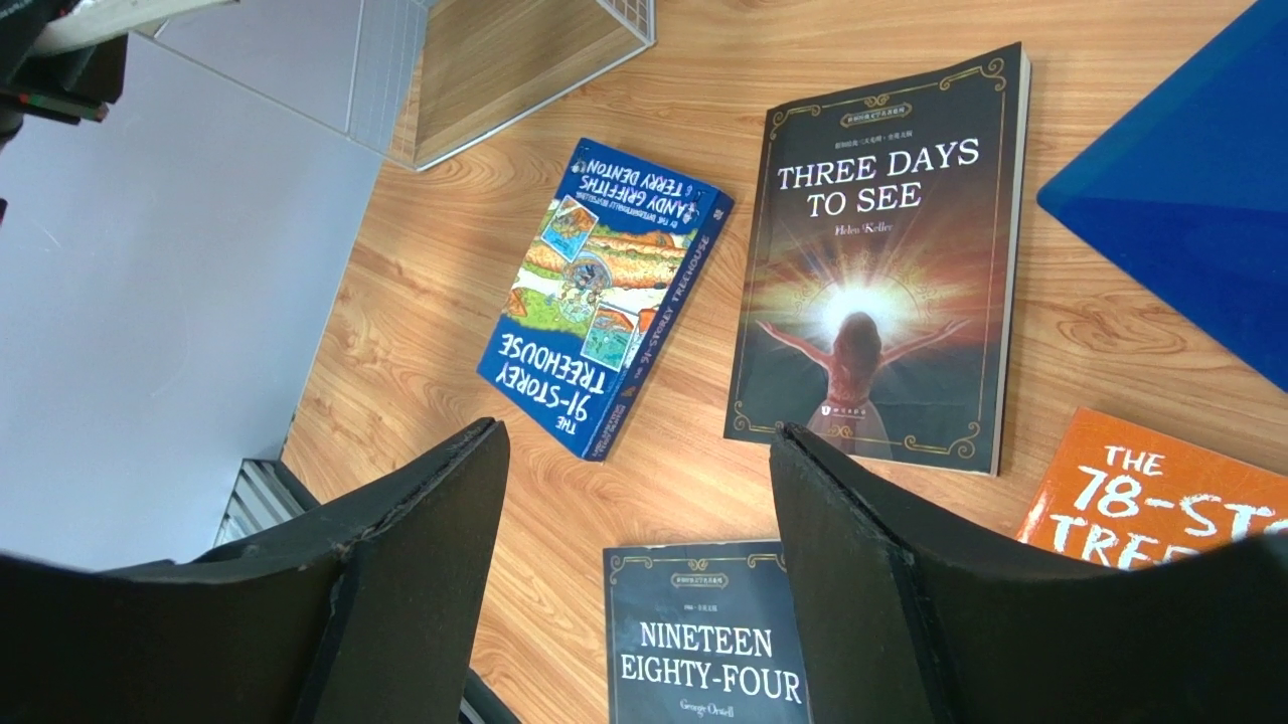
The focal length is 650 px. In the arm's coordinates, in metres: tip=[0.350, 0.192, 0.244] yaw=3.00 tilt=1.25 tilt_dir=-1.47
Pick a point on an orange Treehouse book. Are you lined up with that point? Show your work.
Orange Treehouse book: at (1157, 498)
Where the gripper would land if it went straight down: (906, 494)
Offset right in the image ~ 0.098 m
Offset up in the image ~ -0.008 m
Image right, in the arm's axes = (cos(yaw), sin(yaw)) = (cos(3.00), sin(3.00)) = (-0.990, 0.141)
Image up, in the arm's axes = (-sin(yaw), cos(yaw)) = (-0.141, -0.990)
Move = offset right * image right + offset up * image up = 0.098 * (-0.990, 0.141) + (-0.008) * (-0.141, -0.990) = (-0.096, 0.022) m
Goal = tip + move = (0.350, 0.192) + (-0.096, 0.022) = (0.254, 0.214) m
Distance to move = sqrt((-0.096)**2 + 0.022**2) = 0.098 m
Lined up (within 0.02 m)? 0.098 >= 0.02, so no
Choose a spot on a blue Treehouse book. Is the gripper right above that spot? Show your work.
Blue Treehouse book: at (604, 294)
Where the gripper would land if it went straight down: (906, 494)
Offset right in the image ~ -0.176 m
Offset up in the image ~ 0.143 m
Image right, in the arm's axes = (cos(yaw), sin(yaw)) = (cos(3.00), sin(3.00)) = (-0.990, 0.141)
Image up, in the arm's axes = (-sin(yaw), cos(yaw)) = (-0.141, -0.990)
Move = offset right * image right + offset up * image up = -0.176 * (-0.990, 0.141) + 0.143 * (-0.141, -0.990) = (0.154, -0.166) m
Goal = tip + move = (0.350, 0.192) + (0.154, -0.166) = (0.504, 0.026) m
Distance to move = sqrt(0.154**2 + (-0.166)**2) = 0.226 m
Lined up (within 0.02 m)? 0.226 >= 0.02, so no
